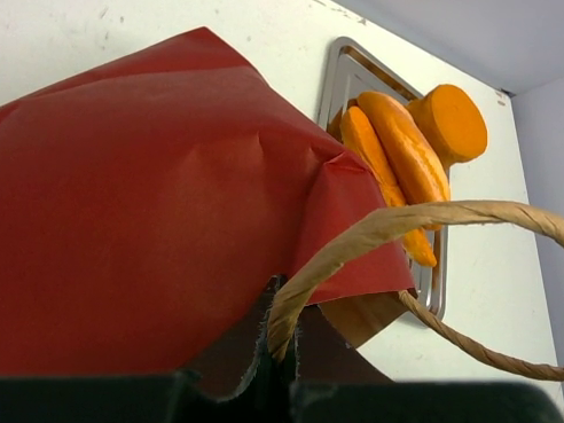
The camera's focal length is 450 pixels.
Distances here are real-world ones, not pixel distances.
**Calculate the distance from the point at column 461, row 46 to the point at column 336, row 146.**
71.8 cm

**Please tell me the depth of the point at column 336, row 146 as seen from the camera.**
16.3 cm

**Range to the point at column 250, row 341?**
9.6 cm

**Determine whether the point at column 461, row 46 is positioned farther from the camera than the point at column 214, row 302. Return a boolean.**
true

